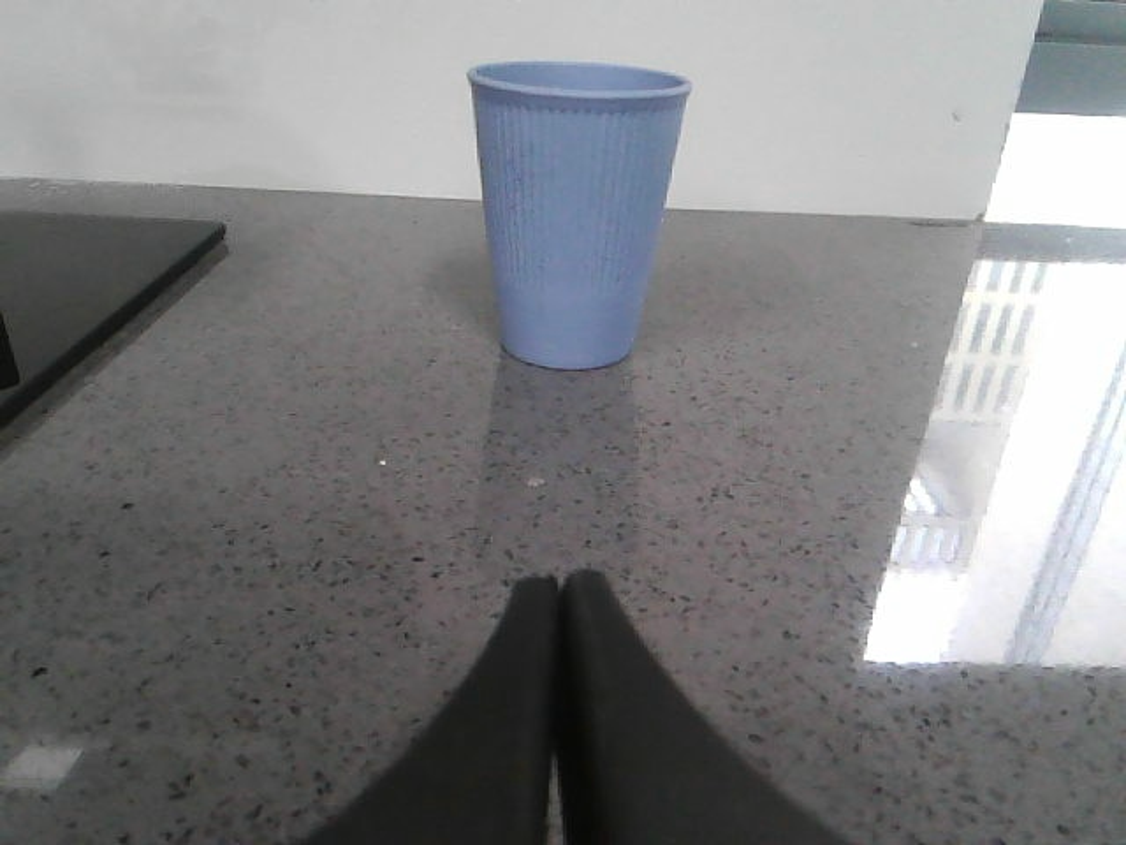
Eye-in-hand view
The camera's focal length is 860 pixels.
[request] Point to a pale blue ribbed cup, then give the depth in millimeters. Return JSON.
[reply] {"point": [579, 212], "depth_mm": 298}
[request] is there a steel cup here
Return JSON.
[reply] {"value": false}
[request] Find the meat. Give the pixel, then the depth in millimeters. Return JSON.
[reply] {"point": null, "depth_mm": null}
